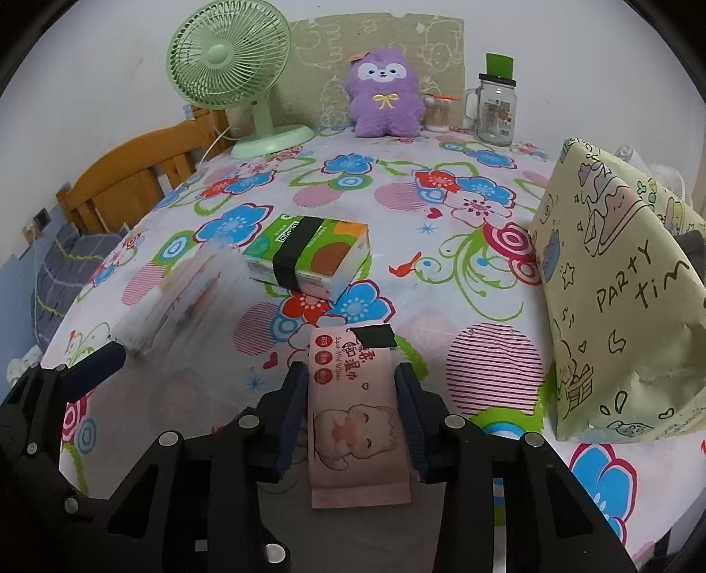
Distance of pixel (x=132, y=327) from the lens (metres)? Around 0.14 metres.
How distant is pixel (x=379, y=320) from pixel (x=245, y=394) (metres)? Around 0.08 metres.
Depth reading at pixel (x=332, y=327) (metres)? Around 0.15 metres.
